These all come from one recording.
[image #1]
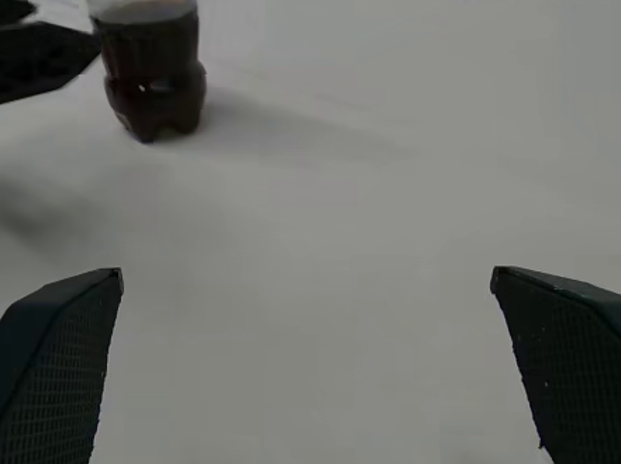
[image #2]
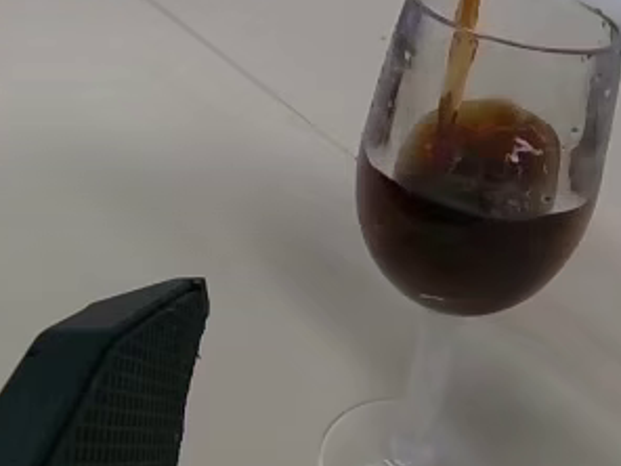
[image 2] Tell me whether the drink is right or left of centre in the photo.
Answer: right
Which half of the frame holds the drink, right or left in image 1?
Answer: left
